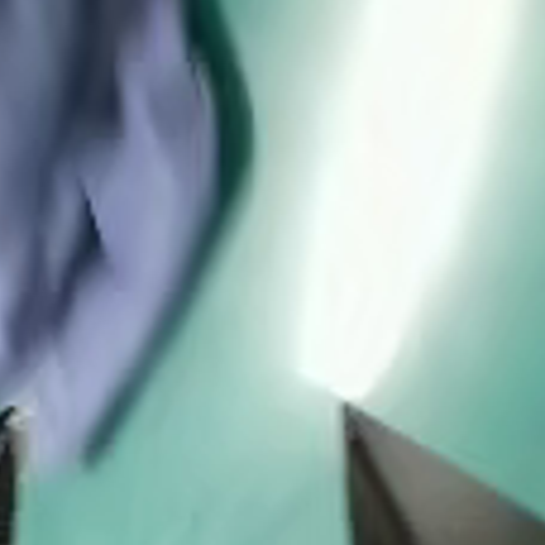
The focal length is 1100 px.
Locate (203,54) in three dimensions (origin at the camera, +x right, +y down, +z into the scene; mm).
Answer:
(-24, -75, 376)

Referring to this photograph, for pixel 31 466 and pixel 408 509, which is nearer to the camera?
pixel 408 509

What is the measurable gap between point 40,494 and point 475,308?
0.209 meters

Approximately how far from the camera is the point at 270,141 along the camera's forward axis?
0.371 metres

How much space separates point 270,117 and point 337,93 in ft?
0.082

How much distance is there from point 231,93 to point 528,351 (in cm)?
12.7

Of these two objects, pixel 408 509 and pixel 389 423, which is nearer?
pixel 408 509

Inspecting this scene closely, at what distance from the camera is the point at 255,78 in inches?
14.58

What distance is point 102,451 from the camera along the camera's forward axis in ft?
1.422

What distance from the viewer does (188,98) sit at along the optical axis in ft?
1.175

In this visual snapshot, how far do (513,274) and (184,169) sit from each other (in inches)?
4.27

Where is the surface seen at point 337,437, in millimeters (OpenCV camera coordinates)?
(22, 56, 378)

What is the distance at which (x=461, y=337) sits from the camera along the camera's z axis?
0.353m

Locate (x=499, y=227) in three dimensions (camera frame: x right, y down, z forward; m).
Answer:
(0.068, -0.014, 0.344)

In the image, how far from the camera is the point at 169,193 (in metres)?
0.364

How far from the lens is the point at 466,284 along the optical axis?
1.152 feet

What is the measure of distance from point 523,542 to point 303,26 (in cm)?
26.3

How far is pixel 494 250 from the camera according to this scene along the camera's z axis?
13.60 inches

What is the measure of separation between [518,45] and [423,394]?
11.1 centimetres

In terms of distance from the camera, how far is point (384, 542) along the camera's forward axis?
14.2cm
